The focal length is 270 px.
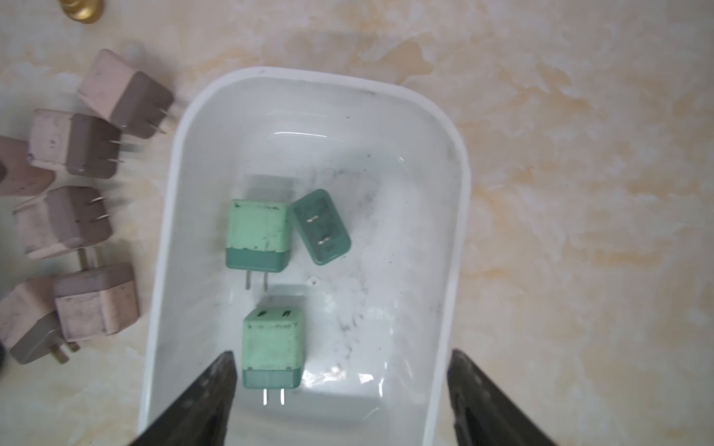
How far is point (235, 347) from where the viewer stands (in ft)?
0.690

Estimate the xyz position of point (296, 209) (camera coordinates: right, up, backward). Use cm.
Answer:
(-3.8, 0.8, -16.5)

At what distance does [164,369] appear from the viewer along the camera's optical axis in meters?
0.164

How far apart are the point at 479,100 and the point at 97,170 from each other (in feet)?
0.968

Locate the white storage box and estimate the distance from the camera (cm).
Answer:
(164,237), 14.7 cm

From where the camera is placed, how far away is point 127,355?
209 millimetres

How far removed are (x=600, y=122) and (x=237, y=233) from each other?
28.2cm

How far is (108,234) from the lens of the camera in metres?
0.205

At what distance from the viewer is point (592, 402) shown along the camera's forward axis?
0.726 ft

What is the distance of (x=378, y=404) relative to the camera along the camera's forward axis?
0.708 ft

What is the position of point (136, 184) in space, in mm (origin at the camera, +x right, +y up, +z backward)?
(-176, 28, -206)

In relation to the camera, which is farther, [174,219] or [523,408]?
[523,408]

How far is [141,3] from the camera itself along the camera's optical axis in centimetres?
20.4

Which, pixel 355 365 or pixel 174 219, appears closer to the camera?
pixel 174 219

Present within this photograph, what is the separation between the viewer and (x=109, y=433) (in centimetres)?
20.9

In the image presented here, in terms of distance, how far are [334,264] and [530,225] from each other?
0.155 meters

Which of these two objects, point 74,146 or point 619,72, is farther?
point 619,72

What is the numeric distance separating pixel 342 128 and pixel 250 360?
0.562 feet
